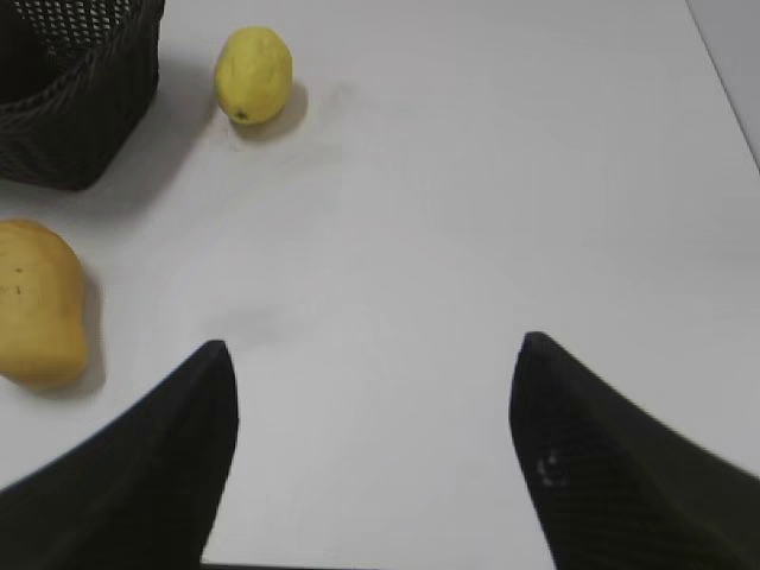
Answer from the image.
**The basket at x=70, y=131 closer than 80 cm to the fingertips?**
Yep.

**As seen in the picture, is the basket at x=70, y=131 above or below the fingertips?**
Above.

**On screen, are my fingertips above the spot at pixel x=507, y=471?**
Yep.

